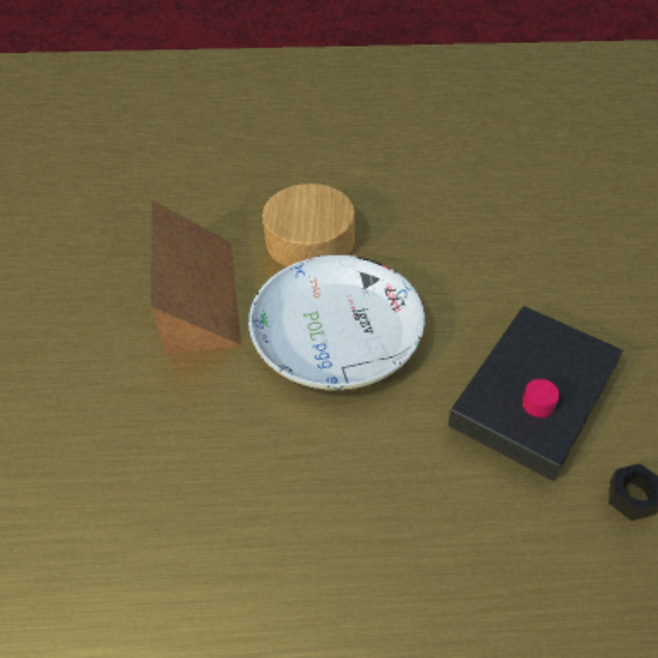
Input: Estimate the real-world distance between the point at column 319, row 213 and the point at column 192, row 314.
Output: 92 millimetres
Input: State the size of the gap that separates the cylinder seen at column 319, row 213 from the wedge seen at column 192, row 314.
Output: 19 millimetres
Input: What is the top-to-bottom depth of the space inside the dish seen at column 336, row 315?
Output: 11 millimetres
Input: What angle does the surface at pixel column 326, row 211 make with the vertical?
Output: 90 degrees
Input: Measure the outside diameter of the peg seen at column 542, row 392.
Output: 14 millimetres
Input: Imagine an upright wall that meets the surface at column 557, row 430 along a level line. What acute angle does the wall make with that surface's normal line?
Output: 0 degrees
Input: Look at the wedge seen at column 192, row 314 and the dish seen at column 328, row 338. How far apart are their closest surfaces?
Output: 11 millimetres
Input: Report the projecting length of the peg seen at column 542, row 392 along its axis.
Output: 9 millimetres
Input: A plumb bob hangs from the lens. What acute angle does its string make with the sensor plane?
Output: 49 degrees
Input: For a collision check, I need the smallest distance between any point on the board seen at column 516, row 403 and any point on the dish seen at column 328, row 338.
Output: 30 millimetres
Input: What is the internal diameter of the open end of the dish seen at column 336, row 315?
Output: 82 millimetres
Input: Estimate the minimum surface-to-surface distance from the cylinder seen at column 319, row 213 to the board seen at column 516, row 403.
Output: 99 millimetres
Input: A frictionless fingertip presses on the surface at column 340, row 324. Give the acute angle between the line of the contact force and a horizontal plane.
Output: 90 degrees
